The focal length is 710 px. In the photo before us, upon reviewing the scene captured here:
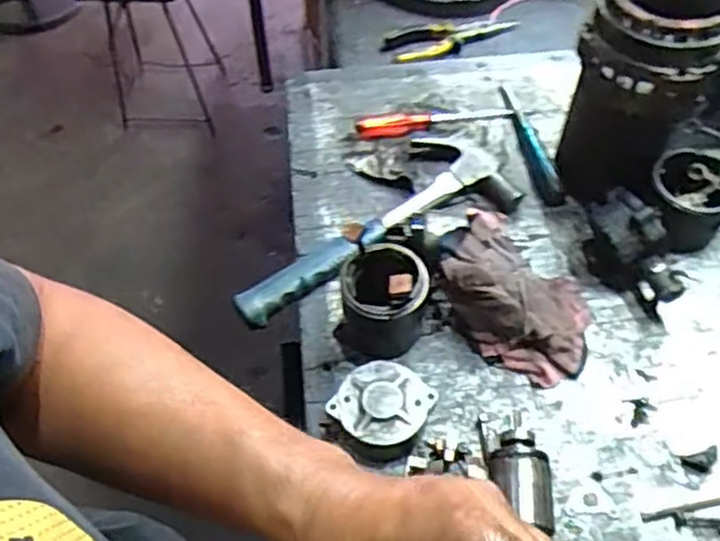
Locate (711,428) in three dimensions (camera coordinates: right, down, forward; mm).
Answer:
(320, 144, 649)

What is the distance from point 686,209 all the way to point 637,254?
0.265 feet

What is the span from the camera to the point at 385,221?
770 millimetres

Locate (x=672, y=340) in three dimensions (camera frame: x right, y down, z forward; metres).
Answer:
(0.309, 0.069, 0.704)

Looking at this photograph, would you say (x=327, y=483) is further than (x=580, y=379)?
No

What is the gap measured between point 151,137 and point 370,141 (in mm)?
1227

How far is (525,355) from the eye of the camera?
680 millimetres

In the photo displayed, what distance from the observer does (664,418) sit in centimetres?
65.8

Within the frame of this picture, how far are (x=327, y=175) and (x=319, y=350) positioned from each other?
22.7 cm

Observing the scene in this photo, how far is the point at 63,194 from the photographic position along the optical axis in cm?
188.6

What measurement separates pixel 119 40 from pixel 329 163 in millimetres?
1420

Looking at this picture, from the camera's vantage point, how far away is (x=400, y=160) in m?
0.827

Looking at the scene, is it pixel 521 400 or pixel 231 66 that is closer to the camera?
pixel 521 400

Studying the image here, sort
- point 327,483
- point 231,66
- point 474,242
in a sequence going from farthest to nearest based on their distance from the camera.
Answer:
point 231,66 → point 474,242 → point 327,483

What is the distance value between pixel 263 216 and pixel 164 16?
0.697m

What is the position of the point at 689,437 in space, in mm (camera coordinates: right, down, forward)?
(298, 151, 645)

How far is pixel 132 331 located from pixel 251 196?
1446 millimetres

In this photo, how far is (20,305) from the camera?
0.376 metres

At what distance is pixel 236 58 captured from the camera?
7.366 ft

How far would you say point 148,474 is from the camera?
1.300ft

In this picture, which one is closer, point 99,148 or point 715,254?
point 715,254

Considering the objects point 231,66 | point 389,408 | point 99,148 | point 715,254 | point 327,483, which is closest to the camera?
point 327,483

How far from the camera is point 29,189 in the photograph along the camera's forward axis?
74.19 inches
